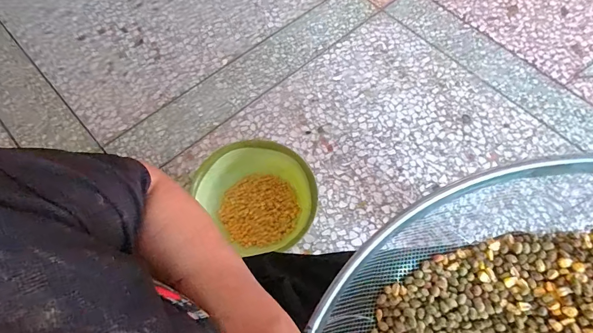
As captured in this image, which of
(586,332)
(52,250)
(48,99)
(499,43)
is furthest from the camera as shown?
(499,43)

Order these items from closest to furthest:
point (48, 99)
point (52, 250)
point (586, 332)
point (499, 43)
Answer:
point (52, 250)
point (586, 332)
point (48, 99)
point (499, 43)

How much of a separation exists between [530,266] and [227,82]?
2.763 ft

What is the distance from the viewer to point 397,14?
1.124 m

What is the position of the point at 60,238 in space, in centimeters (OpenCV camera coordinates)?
(-13.3, 4.0, 20.7)

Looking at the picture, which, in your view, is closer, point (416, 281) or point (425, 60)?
point (416, 281)

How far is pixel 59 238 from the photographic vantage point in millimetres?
206

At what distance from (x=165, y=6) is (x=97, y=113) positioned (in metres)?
0.410

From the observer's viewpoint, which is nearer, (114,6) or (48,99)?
(48,99)

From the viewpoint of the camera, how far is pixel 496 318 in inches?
13.83

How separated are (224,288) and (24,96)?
3.192 ft

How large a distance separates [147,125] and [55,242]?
2.586 feet

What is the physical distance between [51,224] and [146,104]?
2.731 feet

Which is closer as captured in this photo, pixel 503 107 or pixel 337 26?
pixel 503 107

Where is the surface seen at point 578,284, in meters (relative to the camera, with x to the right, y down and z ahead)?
(0.259, 0.109, 0.338)

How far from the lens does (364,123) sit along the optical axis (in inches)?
37.69

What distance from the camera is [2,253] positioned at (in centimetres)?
18.1

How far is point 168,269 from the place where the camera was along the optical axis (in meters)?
0.316

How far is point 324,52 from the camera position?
1053mm

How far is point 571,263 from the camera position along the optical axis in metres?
0.349

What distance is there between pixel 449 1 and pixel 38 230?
49.58 inches

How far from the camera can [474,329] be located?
1.156 feet

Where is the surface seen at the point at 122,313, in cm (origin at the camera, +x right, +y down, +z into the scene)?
(-10.0, 8.4, 21.0)
